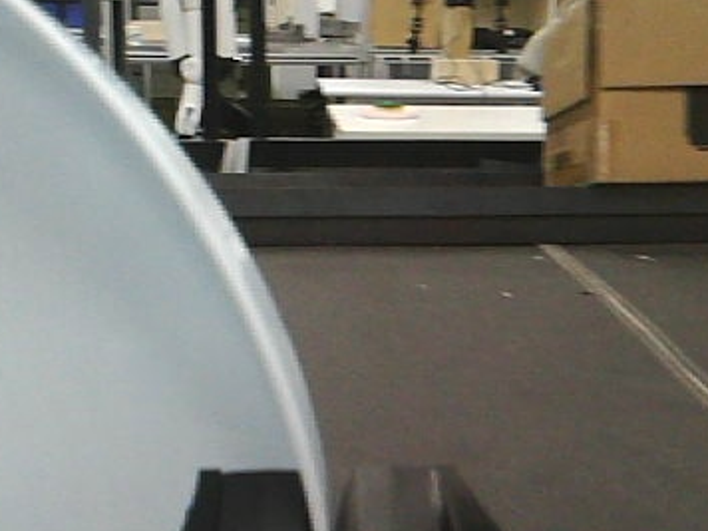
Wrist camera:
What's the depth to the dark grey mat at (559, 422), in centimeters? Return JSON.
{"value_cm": 82.3}
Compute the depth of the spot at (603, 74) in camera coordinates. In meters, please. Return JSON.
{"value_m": 1.386}
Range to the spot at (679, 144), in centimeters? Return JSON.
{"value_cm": 140.5}
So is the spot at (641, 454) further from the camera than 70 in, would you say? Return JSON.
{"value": false}
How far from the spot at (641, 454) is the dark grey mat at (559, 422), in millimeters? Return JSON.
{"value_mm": 77}
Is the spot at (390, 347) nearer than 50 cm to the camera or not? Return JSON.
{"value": false}
